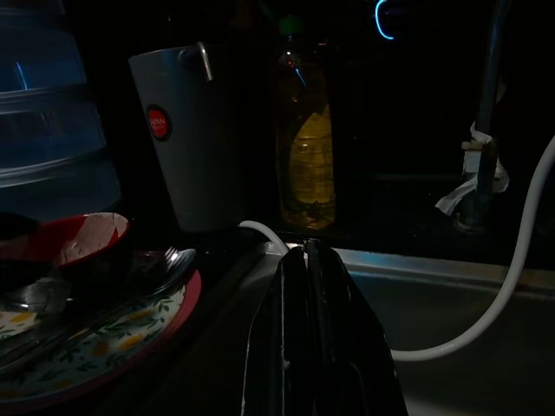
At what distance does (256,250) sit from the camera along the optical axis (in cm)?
47.0

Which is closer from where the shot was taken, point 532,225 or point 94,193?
point 532,225

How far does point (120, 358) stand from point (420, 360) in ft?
0.98

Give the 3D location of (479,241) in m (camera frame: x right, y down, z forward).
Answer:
(0.226, 0.046, 0.393)

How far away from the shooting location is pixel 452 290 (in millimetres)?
386

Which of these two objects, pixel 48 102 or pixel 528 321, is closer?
pixel 528 321

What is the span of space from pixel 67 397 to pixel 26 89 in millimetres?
435

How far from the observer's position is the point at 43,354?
0.961 ft

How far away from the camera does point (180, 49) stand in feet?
1.33

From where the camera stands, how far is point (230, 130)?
46.0 cm

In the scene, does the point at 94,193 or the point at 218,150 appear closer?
the point at 218,150

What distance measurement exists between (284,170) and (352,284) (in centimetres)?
40.6

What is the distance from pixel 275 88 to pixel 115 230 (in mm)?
255

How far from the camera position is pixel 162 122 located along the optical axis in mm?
439

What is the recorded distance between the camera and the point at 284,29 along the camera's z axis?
406mm

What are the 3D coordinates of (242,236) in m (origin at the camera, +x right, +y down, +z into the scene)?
(-0.050, 0.048, 0.476)

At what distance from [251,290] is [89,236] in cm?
20.1

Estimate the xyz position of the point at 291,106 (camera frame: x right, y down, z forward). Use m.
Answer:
(0.016, -0.118, 0.438)

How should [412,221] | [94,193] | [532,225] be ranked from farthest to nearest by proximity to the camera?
[94,193] > [412,221] > [532,225]

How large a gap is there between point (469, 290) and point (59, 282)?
0.41 meters

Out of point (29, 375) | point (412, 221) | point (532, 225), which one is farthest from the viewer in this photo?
point (412, 221)

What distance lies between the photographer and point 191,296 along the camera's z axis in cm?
33.4

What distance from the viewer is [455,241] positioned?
40.1cm
